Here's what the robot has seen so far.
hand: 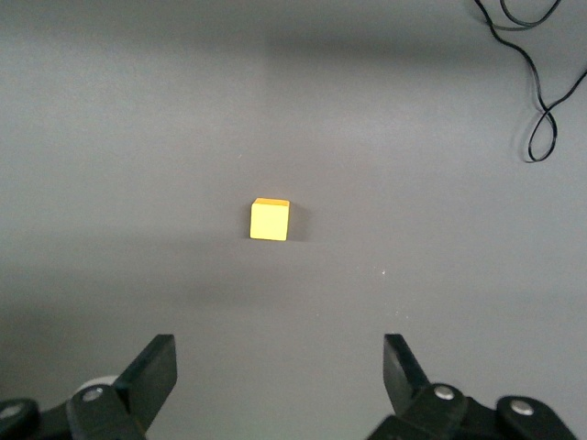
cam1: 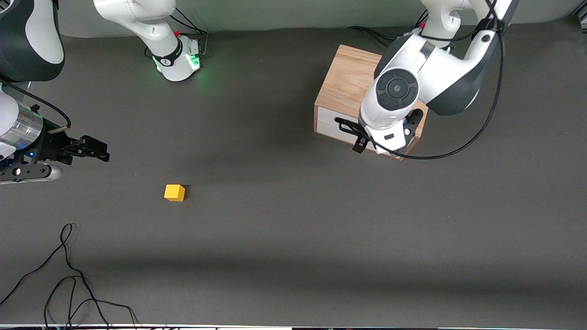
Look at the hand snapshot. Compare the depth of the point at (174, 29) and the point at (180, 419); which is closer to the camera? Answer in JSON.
{"answer": "point at (174, 29)"}
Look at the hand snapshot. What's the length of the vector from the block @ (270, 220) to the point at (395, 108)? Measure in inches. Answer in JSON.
{"answer_in": 9.6}
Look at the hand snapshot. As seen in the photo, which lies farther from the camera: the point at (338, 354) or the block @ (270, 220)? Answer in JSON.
{"answer": "point at (338, 354)"}
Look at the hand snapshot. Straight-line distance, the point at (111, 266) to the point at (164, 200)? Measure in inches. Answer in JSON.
{"answer_in": 5.6}
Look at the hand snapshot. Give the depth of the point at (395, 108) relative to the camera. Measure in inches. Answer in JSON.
{"answer_in": 20.2}
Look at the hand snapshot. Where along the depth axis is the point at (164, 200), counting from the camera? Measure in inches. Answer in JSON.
{"answer_in": 21.4}
